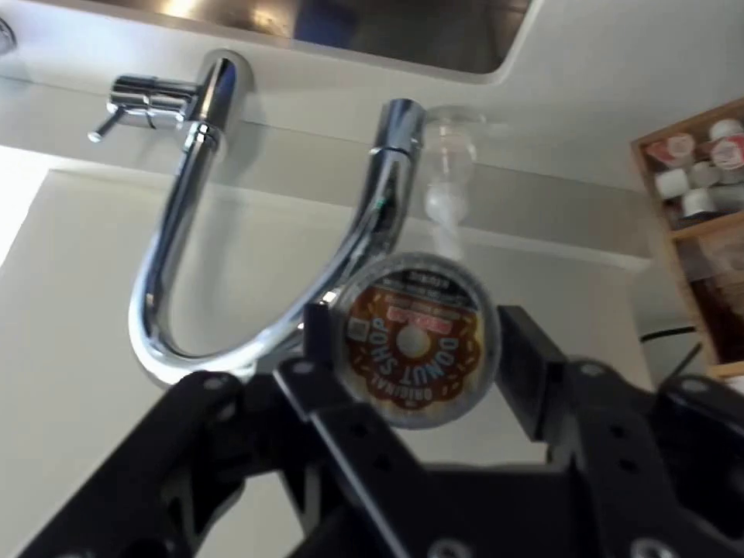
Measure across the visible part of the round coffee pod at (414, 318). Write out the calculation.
True size ≈ 5.0 cm
Endpoints: (410, 252), (422, 429)
Apparent size = √((422 − 410)² + (429 − 252)²) = 177 px
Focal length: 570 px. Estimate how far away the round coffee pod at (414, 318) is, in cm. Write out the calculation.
Depth = focal length × true size ÷ apparent size = 570 × 5.0 ÷ 177 = 16.1 cm
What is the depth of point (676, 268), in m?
0.523
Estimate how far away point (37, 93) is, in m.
0.635
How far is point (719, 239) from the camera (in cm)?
52.2
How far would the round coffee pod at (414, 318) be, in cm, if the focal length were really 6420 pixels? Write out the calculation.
Depth = focal length × true size ÷ apparent size = 6420 × 5.0 ÷ 177 = 181.4 cm
